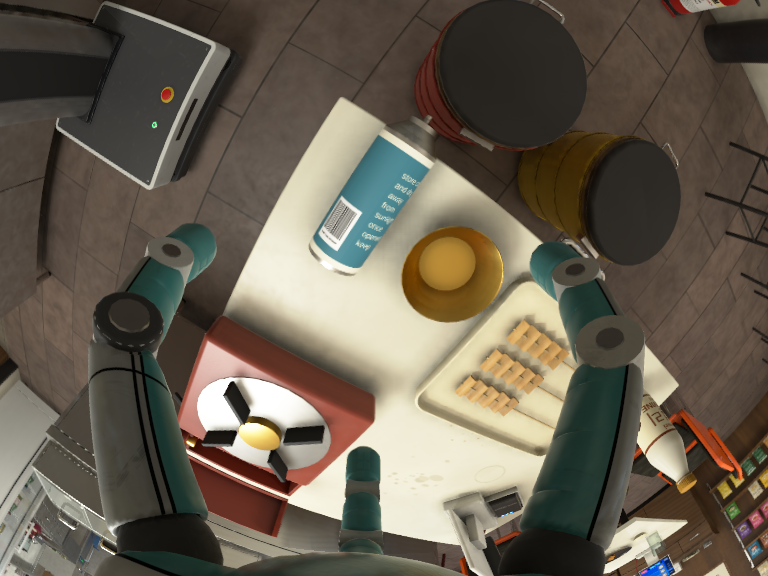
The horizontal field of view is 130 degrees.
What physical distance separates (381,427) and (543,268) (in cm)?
52.5

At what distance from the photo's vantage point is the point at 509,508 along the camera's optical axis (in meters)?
0.687

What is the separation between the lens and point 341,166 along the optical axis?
0.376m

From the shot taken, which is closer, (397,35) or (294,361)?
(294,361)

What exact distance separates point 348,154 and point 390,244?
122 millimetres

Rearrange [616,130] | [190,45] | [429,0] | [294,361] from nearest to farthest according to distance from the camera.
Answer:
[294,361] → [190,45] → [429,0] → [616,130]

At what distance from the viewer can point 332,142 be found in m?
0.363

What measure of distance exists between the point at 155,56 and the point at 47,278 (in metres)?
1.417

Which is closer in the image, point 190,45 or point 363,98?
point 190,45

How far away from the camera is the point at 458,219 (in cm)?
40.5

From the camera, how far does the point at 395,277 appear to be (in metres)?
0.438

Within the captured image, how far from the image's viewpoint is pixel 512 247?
420 millimetres

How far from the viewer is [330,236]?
0.350m

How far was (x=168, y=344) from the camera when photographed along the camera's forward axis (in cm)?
101.5

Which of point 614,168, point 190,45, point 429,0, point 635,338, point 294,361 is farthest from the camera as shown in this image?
point 429,0

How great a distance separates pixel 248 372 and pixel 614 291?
1.499m

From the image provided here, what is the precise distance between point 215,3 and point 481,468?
160.1 cm

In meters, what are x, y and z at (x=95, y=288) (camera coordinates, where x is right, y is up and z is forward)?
(-1.436, -0.002, 1.256)

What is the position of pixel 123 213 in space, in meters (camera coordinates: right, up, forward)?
(-1.096, 0.313, 1.106)

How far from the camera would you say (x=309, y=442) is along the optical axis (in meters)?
0.433

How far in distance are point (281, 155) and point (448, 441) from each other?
3.238 ft

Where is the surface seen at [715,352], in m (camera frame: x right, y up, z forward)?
(2.282, -0.444, 1.500)

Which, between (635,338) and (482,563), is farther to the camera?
(482,563)
